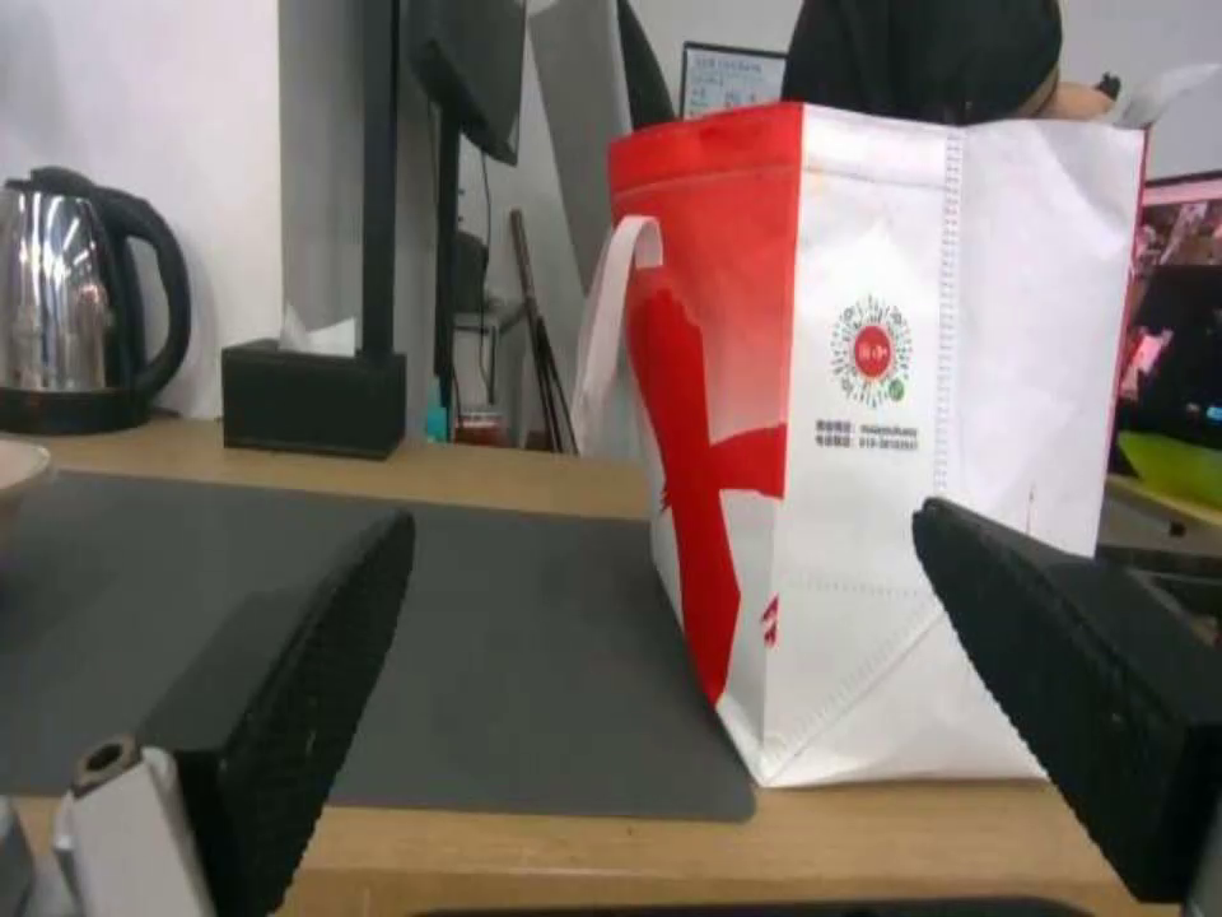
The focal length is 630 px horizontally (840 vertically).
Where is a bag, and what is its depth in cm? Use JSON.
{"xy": [867, 310], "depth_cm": 32.5}
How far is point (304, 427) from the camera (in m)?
0.795
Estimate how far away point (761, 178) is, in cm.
32.5
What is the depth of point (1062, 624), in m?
0.086
